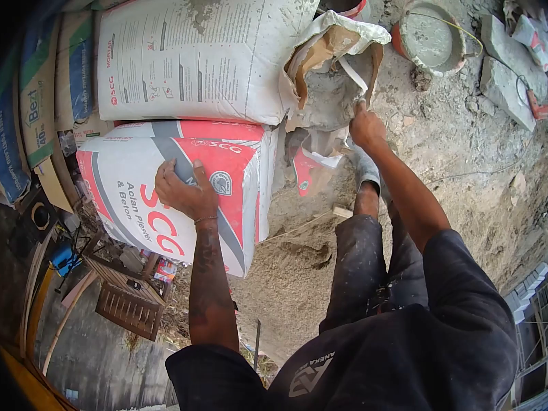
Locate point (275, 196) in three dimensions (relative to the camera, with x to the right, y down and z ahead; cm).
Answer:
(0.9, -4.7, 106.4)

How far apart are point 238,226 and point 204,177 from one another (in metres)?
0.139

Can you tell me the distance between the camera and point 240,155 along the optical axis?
392 mm

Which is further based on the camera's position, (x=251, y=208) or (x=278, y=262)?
(x=278, y=262)

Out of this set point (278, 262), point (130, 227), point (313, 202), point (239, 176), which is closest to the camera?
point (239, 176)

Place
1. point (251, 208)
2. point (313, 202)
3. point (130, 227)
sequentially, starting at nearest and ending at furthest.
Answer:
point (251, 208)
point (130, 227)
point (313, 202)

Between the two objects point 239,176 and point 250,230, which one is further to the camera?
point 250,230

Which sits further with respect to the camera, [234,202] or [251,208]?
[251,208]

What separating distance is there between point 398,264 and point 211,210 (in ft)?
1.565

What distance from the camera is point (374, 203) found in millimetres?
666

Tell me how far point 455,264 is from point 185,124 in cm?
60.1

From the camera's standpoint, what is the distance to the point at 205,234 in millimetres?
349

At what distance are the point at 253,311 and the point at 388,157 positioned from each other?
1.459 metres

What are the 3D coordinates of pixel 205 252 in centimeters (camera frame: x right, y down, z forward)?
(-11.5, 7.6, 33.2)

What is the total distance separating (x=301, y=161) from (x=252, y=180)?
319 millimetres

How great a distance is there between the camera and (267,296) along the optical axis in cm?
124.3

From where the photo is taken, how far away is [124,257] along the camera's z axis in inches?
58.38

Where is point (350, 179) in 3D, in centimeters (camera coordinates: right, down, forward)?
(34.4, -11.8, 90.8)

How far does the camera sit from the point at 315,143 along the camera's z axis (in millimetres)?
630

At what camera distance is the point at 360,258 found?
0.535 meters

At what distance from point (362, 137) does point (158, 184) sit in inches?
16.08

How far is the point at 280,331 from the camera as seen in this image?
4.011ft

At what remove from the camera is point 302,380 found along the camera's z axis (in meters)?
0.178
